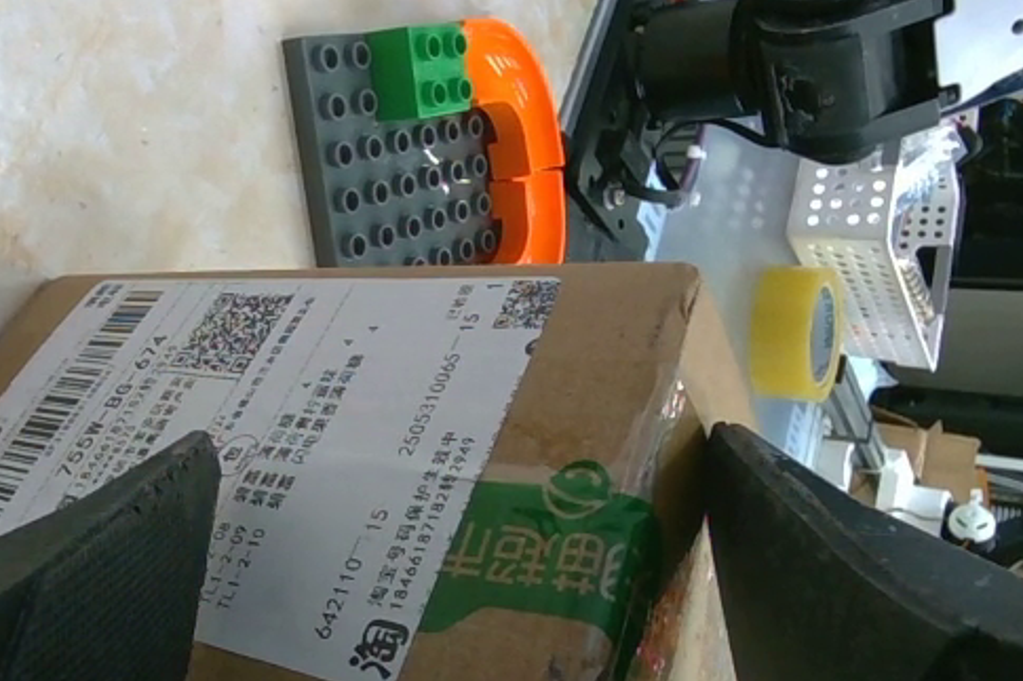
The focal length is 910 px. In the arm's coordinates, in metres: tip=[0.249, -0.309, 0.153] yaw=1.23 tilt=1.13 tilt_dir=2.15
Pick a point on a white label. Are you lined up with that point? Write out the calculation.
White label: at (344, 378)
Going straight down, the gripper lands at: (462, 449)
Error right in the image ~ -0.005 m
Error up in the image ~ 0.010 m
Image right, in the arm's axes = (cos(yaw), sin(yaw)) = (cos(1.23), sin(1.23)) = (0.334, 0.942)
Image up, in the arm's axes = (-sin(yaw), cos(yaw)) = (-0.942, 0.334)
Move = error right * image right + error up * image up = -0.005 * (0.334, 0.942) + 0.010 * (-0.942, 0.334) = (-0.011, -0.001) m
Goal = tip + move = (0.249, -0.309) + (-0.011, -0.001) = (0.238, -0.310) m
Distance to move = sqrt((-0.011)**2 + (-0.001)**2) = 0.011 m
Lined up (within 0.02 m)? 0.011 < 0.02, so yes
